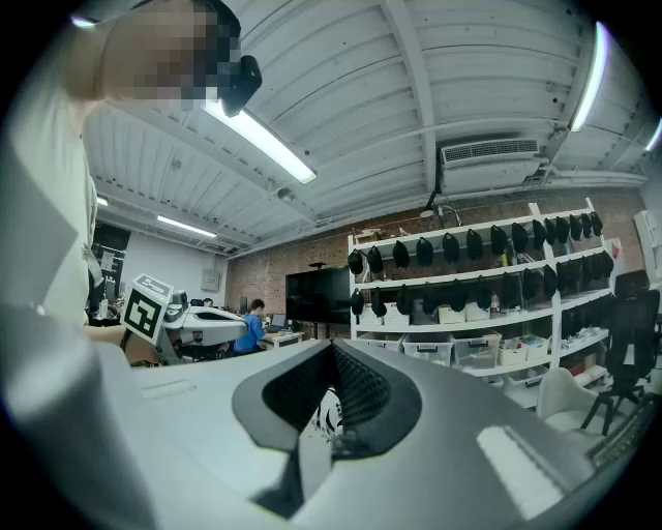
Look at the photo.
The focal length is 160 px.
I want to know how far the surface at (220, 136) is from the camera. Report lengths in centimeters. ~113.9 cm.
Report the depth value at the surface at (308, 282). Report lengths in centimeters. ~215.3 cm.
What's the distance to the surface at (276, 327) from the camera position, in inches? ~92.6 in.
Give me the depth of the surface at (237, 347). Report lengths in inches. ~70.6 in.
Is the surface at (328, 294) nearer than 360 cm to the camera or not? Yes.
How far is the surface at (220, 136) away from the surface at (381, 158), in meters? ~1.788 m.
